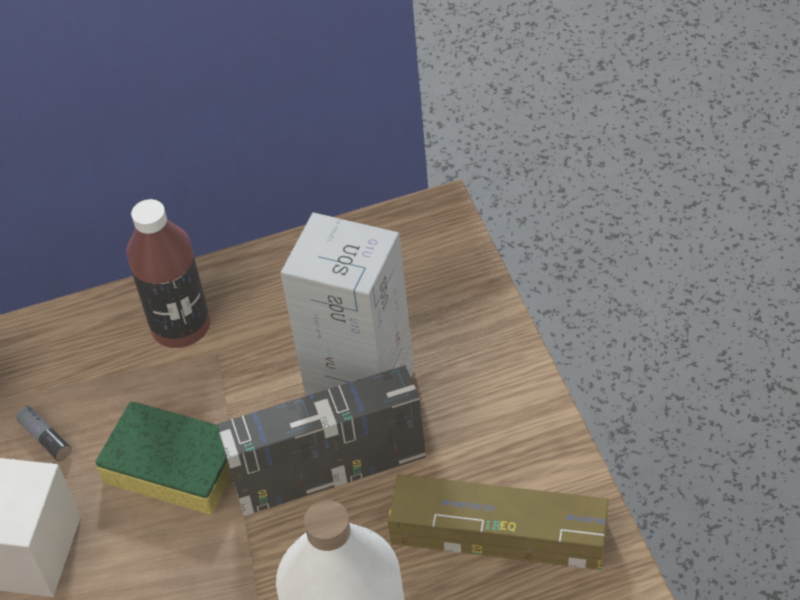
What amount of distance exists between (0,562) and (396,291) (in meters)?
0.412

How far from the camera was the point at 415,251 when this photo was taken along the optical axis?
1.612 m

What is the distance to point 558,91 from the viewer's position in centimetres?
284.8

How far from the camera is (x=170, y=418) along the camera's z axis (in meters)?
1.457

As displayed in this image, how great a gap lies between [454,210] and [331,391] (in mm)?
331

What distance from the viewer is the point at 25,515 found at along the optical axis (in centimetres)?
133.9

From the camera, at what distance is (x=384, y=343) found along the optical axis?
139.8cm

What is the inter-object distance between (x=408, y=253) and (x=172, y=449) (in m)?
0.333

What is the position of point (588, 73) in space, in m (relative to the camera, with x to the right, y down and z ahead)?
(0.342, -0.411, 2.872)

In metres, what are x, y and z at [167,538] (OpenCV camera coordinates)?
(-0.208, 0.213, 1.416)

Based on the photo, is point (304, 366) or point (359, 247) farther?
point (304, 366)

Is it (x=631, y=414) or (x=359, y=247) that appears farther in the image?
(x=631, y=414)

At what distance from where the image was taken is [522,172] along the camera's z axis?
272.8cm

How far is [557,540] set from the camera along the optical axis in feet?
4.402

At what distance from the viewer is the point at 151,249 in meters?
1.457

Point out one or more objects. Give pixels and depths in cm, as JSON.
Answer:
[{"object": "box", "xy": [499, 521], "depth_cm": 135.7}]

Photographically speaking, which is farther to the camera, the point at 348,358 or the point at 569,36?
the point at 569,36

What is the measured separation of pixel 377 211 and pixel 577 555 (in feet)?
1.524
